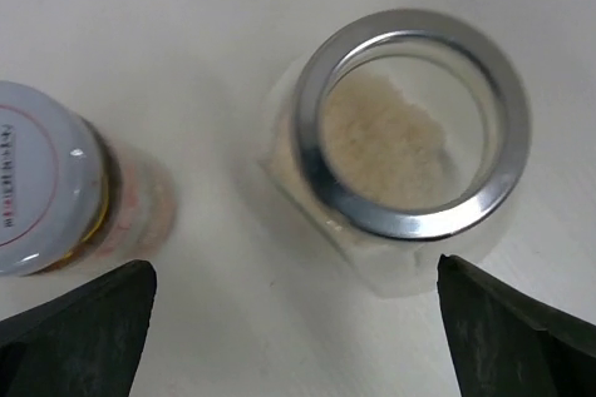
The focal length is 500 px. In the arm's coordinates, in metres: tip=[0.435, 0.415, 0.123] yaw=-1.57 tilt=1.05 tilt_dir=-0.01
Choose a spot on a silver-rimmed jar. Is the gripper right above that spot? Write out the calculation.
Silver-rimmed jar: at (400, 138)
Going straight down, the gripper lands at: (300, 278)
Error right in the picture ≈ 0.049 m
Error up in the picture ≈ 0.066 m
Picture right, in the arm's axes = (cos(yaw), sin(yaw)) = (cos(-1.57), sin(-1.57)) = (0.001, -1.000)
Picture up, in the arm's axes = (-sin(yaw), cos(yaw)) = (1.000, 0.001)
Move = error right × picture right + error up × picture up = 0.049 × (0.001, -1.000) + 0.066 × (1.000, 0.001) = (0.066, -0.049) m
Goal = tip + move = (0.435, 0.415) + (0.066, -0.049) = (0.501, 0.366) m
Distance to move = √(0.066² + (-0.049)²) = 0.082 m
Lined up (within 0.02 m)? 0.082 ≥ 0.02, so no
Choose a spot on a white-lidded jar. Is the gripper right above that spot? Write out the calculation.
White-lidded jar: at (21, 192)
Going straight down, the gripper lands at: (300, 278)
Error right in the picture ≈ -0.080 m
Error up in the picture ≈ 0.023 m
Picture right, in the arm's axes = (cos(yaw), sin(yaw)) = (cos(-1.57), sin(-1.57)) = (0.001, -1.000)
Picture up, in the arm's axes = (-sin(yaw), cos(yaw)) = (1.000, 0.001)
Move = error right × picture right + error up × picture up = -0.080 × (0.001, -1.000) + 0.023 × (1.000, 0.001) = (0.023, 0.080) m
Goal = tip + move = (0.435, 0.415) + (0.023, 0.080) = (0.458, 0.495) m
Distance to move = √(0.023² + 0.080²) = 0.083 m
Lined up (within 0.02 m)? 0.083 ≥ 0.02, so no
